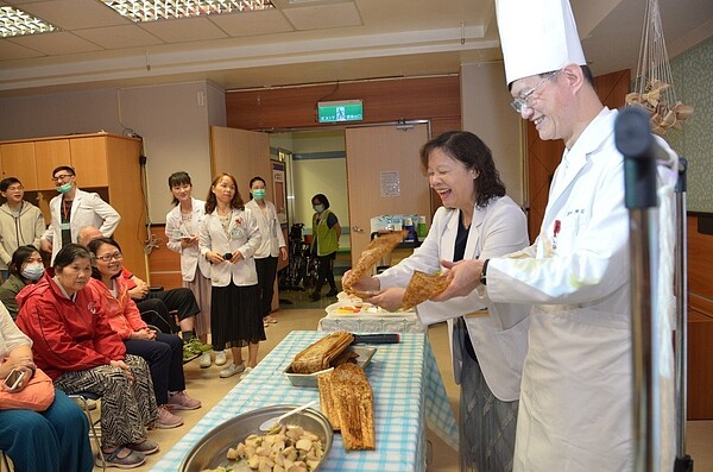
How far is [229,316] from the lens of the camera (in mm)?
3814

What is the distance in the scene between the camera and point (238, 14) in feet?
13.7

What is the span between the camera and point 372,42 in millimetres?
4887

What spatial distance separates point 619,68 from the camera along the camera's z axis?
4.04 m

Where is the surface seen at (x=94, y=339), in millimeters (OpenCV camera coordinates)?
(-1369, 540, 2709)

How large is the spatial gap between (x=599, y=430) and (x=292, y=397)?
818 mm

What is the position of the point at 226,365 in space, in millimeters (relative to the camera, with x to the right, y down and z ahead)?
(-1045, 1040, 4164)

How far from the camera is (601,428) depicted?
1.05 meters

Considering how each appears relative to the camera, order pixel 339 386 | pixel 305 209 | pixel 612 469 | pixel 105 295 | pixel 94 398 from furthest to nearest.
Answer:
1. pixel 305 209
2. pixel 105 295
3. pixel 94 398
4. pixel 339 386
5. pixel 612 469

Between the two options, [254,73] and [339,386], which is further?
[254,73]

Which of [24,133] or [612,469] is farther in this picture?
[24,133]

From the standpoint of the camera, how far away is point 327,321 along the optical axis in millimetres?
2646

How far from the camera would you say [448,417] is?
2.14 metres

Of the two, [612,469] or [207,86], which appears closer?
[612,469]

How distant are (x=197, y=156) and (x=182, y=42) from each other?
126 centimetres

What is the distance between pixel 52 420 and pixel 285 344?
3.30ft

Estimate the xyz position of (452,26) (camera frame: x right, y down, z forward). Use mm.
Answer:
(870, -1901, 4715)

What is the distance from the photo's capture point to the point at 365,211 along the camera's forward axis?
19.8 ft

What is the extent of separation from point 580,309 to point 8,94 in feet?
22.0

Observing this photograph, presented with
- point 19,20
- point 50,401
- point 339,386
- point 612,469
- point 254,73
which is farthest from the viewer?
point 254,73

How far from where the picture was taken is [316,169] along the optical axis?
955 centimetres

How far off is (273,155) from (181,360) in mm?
5114

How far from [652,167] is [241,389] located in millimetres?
1412
